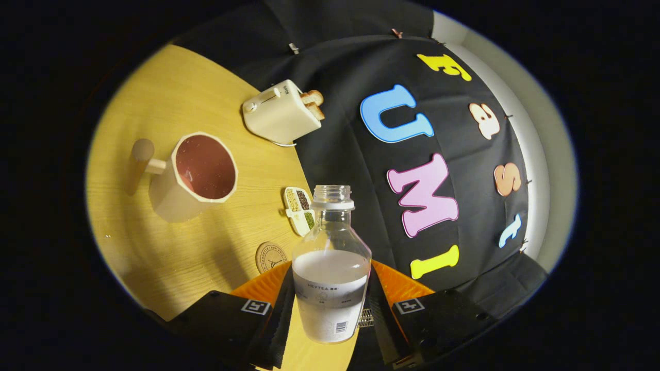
est. distance the cup located at <198, 173> to the spot at pixel <412, 233>	77.2 centimeters
depth to the cup located at <198, 173>	13.8 centimeters
the spot at pixel <460, 181> z-depth	63.2 centimeters
measured depth of the uncapped bottle located at <331, 267>	10.0 centimeters
